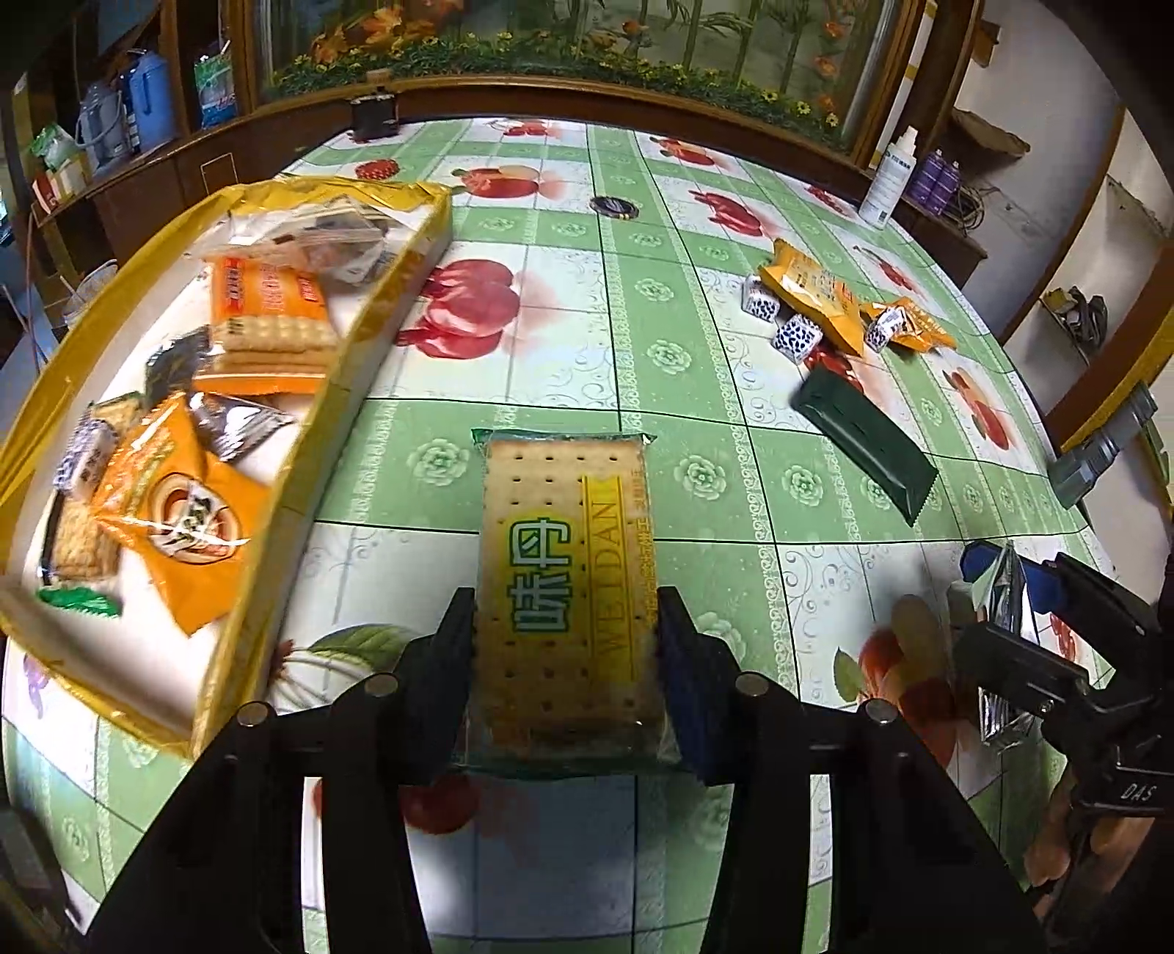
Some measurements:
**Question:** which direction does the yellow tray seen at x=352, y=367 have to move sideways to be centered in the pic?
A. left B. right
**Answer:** B

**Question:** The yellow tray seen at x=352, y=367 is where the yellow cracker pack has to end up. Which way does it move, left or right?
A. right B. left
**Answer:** B

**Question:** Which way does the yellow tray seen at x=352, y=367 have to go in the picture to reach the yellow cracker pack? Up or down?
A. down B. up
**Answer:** A

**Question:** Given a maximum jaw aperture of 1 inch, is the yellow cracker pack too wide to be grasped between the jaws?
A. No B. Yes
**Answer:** B

